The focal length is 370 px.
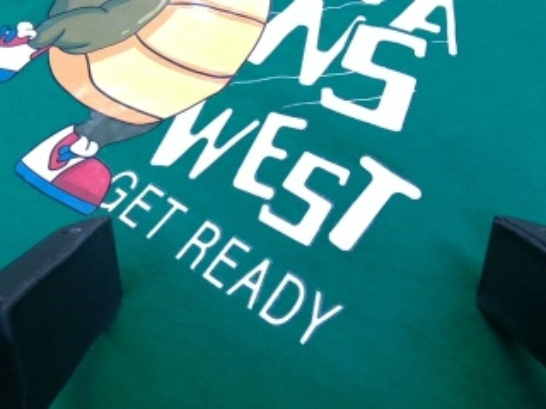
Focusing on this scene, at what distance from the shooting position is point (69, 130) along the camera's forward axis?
0.121 m

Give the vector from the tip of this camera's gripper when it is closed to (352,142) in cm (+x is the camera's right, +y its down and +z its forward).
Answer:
(1.8, -2.6, 0.5)

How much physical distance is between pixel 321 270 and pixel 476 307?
4.0cm

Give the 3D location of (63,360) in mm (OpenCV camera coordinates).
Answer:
(-37, 28, 64)

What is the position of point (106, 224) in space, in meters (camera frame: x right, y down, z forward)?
(-0.035, 0.004, 0.078)

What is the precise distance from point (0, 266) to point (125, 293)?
3.1cm

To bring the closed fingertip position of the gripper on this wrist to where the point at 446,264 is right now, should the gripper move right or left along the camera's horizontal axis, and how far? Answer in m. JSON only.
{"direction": "right", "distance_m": 0.039}

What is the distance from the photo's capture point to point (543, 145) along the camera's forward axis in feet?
0.385

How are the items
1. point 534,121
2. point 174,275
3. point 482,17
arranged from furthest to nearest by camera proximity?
1. point 482,17
2. point 534,121
3. point 174,275

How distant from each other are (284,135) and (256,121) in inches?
0.41

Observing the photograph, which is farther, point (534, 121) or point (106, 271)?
point (534, 121)

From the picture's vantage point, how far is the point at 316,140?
118mm

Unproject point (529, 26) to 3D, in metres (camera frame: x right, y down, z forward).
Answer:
(0.099, -0.069, 0.143)

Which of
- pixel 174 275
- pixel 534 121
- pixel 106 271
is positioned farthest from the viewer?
pixel 534 121

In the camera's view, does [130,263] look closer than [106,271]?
No

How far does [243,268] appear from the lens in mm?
99

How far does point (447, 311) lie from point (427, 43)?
0.099 meters

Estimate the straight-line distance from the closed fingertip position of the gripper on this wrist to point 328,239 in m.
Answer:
0.013

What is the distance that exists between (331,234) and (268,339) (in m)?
0.033

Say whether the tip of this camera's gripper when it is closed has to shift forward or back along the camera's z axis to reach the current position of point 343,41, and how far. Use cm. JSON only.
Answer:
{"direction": "forward", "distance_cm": 2.6}

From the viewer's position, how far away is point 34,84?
0.130 m

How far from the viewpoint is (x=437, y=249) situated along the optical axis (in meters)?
0.102

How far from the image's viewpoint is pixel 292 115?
123 mm

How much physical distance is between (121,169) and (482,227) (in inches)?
4.22

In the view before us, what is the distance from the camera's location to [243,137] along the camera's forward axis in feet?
0.390

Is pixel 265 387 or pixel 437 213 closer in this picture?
pixel 265 387

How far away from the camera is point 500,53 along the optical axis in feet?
0.446
